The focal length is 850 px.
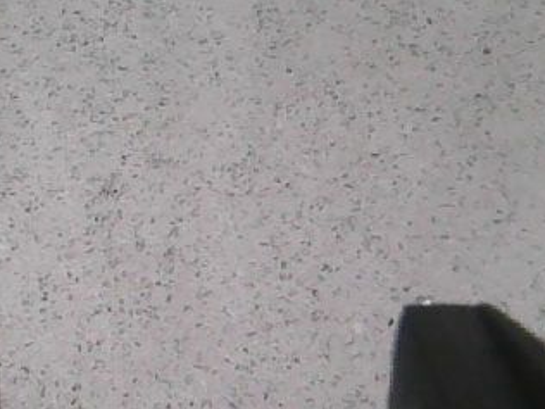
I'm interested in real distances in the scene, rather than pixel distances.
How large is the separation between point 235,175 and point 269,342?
2.70 inches

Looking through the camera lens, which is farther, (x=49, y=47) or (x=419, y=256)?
(x=49, y=47)

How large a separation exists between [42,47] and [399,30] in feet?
0.509

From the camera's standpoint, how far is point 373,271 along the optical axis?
12.35 inches

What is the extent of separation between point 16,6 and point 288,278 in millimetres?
177

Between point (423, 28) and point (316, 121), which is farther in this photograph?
point (423, 28)

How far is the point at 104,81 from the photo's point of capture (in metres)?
0.350

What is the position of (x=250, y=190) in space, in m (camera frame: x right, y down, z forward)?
(-0.008, -0.005, 0.328)

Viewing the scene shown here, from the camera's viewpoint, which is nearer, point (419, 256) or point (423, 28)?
point (419, 256)

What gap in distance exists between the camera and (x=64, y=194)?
321 millimetres

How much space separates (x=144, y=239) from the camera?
1.030 feet

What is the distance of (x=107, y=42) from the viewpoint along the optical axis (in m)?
0.361

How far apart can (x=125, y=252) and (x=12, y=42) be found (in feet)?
0.380

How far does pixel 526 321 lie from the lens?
1.011ft

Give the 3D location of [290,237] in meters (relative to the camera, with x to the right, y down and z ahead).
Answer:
(0.007, 0.012, 0.318)

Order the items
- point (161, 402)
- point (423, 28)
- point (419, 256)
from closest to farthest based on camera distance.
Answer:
point (161, 402)
point (419, 256)
point (423, 28)

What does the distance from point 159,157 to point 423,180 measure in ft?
0.335

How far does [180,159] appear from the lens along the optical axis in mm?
333

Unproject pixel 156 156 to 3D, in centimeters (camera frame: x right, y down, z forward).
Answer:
(-4.6, -1.9, 33.3)

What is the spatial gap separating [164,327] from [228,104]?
3.92 inches

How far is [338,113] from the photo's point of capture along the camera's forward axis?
1.144 ft

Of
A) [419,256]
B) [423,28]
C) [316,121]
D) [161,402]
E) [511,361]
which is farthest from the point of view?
[423,28]

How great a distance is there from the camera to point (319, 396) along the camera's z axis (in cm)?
28.9
